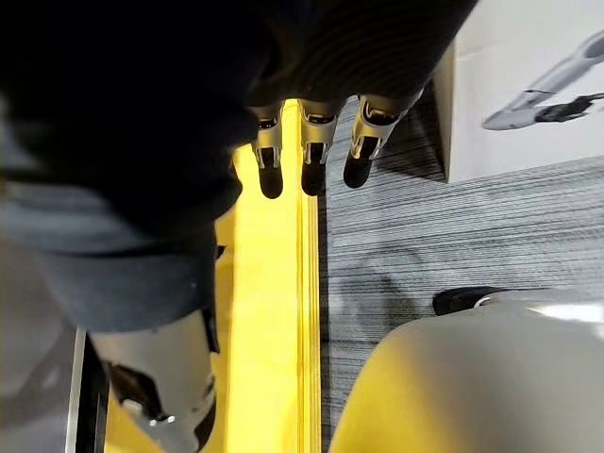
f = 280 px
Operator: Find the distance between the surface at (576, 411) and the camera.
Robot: Looks like 14.2 cm.
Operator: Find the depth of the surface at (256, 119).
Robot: Depth: 6.5 cm.
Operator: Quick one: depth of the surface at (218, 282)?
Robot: It's about 50.3 cm away.
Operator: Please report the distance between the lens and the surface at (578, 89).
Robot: Depth: 30.4 cm.
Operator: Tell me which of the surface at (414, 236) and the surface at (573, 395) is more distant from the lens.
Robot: The more distant is the surface at (414, 236).
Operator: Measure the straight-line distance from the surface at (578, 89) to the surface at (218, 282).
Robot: Somewhere around 53.6 cm.
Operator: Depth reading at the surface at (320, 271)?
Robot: Roughly 67.4 cm.
